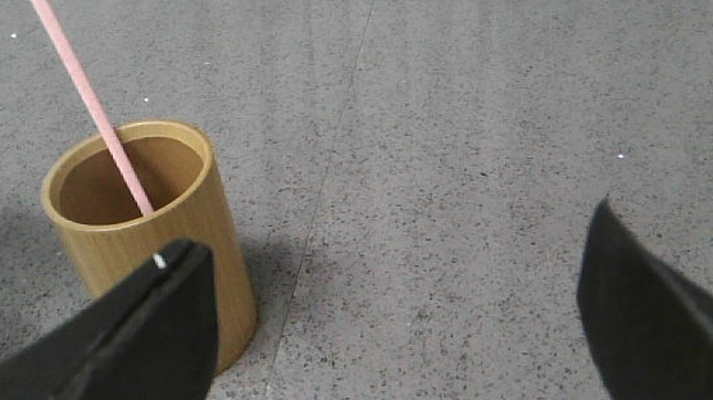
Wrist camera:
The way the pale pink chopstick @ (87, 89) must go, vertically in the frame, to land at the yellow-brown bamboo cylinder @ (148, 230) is down.
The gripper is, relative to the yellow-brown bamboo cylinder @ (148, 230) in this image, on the right.
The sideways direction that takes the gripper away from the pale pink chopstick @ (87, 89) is right.
